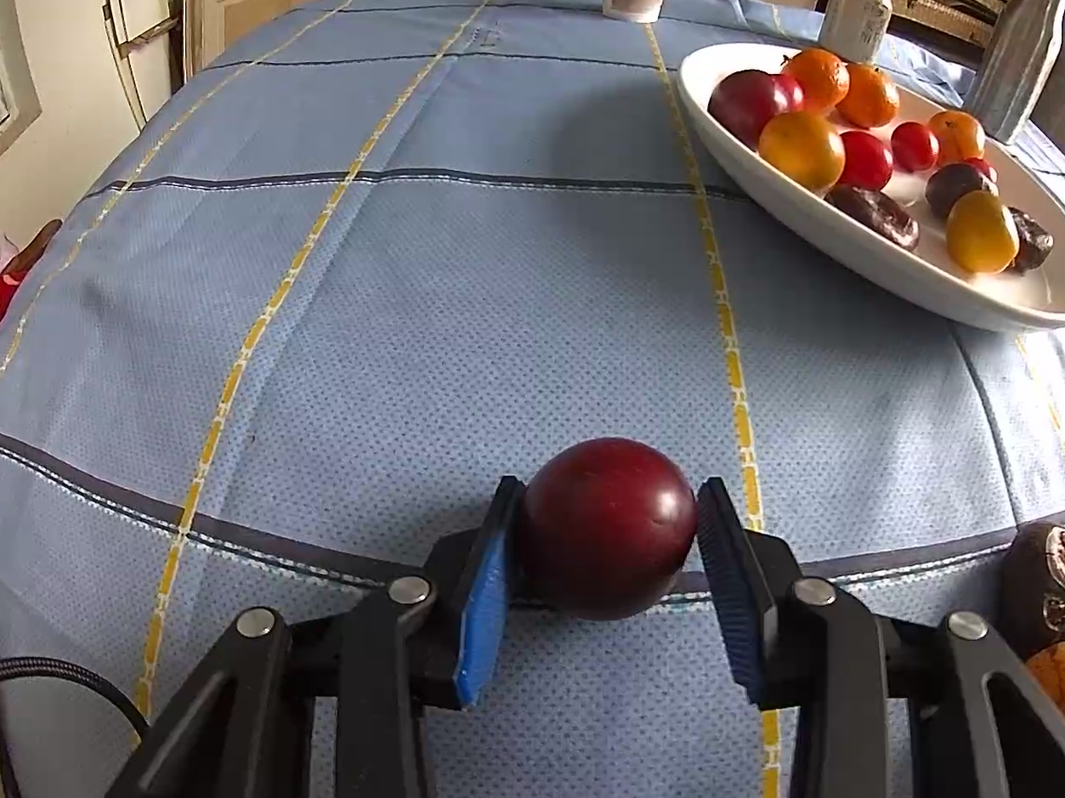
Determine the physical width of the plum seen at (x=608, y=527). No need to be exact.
35 mm
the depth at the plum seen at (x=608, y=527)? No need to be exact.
94 mm
